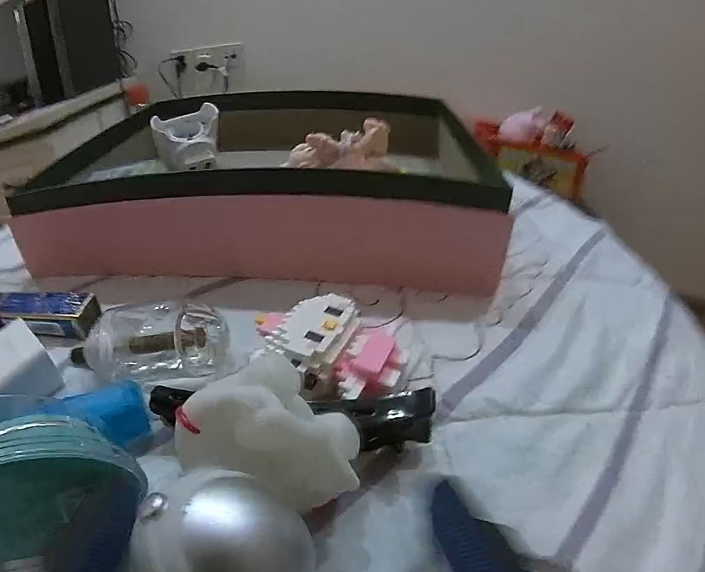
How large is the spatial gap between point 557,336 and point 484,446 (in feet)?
0.26

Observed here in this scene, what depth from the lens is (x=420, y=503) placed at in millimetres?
116

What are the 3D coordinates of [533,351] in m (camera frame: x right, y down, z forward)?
(0.080, 0.025, 0.175)

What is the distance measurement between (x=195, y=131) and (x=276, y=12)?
3.508 feet

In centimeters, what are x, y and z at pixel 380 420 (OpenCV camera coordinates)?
(0.9, 4.0, 12.5)

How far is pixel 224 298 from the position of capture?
7.79 inches

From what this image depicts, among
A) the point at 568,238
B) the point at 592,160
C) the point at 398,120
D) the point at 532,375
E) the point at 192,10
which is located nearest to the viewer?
the point at 532,375

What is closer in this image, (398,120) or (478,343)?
(478,343)

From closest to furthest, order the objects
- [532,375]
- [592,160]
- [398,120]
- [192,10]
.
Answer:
[532,375], [398,120], [192,10], [592,160]

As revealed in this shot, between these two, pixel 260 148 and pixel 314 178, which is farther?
pixel 260 148

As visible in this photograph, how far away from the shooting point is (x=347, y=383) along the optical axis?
0.445 feet

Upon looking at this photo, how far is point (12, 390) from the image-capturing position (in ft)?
0.41

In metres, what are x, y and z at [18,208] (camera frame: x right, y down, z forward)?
(-0.187, -0.055, 0.192)

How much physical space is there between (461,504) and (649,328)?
178 millimetres

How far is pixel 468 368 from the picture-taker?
0.542 feet

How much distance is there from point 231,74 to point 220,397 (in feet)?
4.52

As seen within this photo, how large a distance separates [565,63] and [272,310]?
4.618 ft

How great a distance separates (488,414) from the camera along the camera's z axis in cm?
14.6

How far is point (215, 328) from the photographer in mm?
153

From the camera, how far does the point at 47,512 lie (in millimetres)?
76

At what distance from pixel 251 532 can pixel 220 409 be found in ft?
0.10

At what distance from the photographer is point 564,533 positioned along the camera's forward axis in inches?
4.19

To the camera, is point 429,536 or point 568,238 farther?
point 568,238
